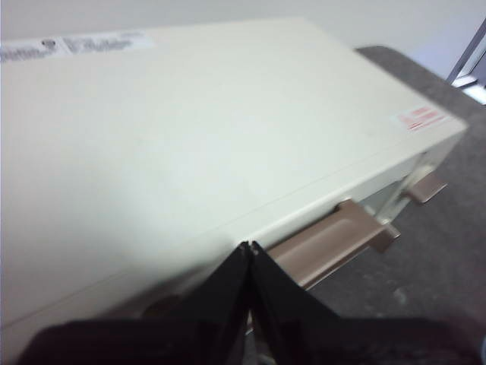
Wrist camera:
Question: Could you tell me how far to the left or right the cream-white Toshiba oven at (190, 145) is from the fingers? Answer in mm. A rough figure will do.
Answer: Left: 36 millimeters

Question: which way in the cam pic up or down so the jaws face the cream-white Toshiba oven at (190, 145)
Answer: Up

Question: How far ahead, along the approach direction, is the cream-white Toshiba oven at (190, 145) from the gripper fingers? Answer in mm. A rough figure will do.
Answer: ~99 millimeters

